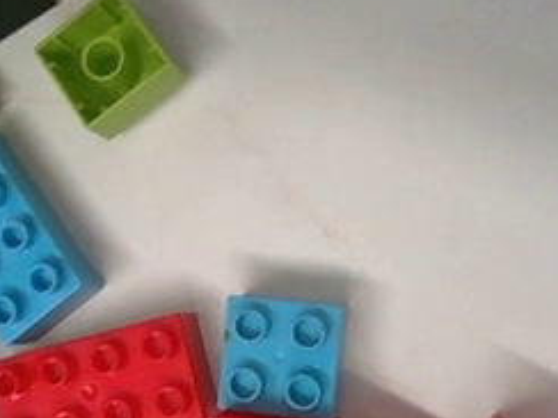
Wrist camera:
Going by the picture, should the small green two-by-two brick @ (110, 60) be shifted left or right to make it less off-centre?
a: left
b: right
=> b
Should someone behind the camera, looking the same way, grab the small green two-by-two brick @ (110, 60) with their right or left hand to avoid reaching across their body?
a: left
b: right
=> a
